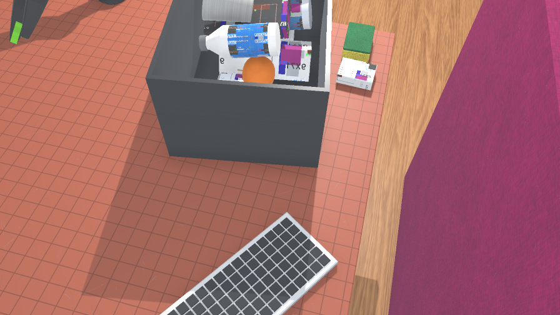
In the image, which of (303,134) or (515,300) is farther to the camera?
(303,134)

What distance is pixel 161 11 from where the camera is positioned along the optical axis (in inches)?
46.72

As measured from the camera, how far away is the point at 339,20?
2.13m

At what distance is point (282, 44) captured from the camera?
1.01 metres

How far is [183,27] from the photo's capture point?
0.92m

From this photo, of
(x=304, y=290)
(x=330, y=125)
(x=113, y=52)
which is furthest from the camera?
(x=113, y=52)

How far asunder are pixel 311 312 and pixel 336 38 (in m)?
0.68

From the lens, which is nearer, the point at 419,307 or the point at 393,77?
the point at 419,307

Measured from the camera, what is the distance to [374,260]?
4.786 ft

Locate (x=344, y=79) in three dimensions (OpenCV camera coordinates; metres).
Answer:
(0.146, -0.176, 1.037)

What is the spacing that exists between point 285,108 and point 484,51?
0.45 meters

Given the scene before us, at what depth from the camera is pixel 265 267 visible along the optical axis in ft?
2.55

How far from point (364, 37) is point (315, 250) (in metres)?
0.55

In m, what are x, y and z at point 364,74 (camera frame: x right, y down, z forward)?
(0.191, -0.187, 1.032)

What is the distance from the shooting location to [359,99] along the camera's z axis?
1.02 metres

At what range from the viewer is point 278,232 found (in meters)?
0.81

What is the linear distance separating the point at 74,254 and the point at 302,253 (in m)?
0.40

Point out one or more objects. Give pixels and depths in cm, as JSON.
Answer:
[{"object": "box", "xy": [356, 73], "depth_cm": 103.4}, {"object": "sponge", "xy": [358, 42], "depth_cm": 107.7}, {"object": "bottle", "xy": [244, 40], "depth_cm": 84.9}]
